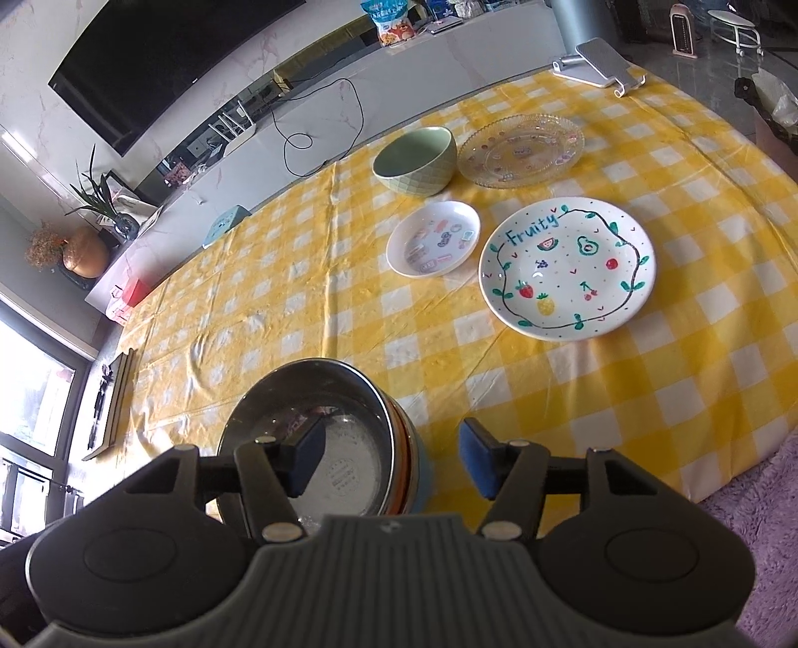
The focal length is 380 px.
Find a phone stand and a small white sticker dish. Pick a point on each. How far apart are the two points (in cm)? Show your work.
Phone stand: pixel (598, 62), depth: about 33.0 cm
Small white sticker dish: pixel (434, 244), depth: about 34.6 cm
Difference across the image: about 35.1 cm
Depth difference = 34.6 - 33.0 = 1.6 cm
Distance = sqrt(difference across the image^2 + depth difference^2) = sqrt(35.1^2 + 1.6^2) = 35.1 cm
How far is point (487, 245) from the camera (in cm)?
30.0
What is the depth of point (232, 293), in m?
0.497
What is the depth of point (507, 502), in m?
0.066
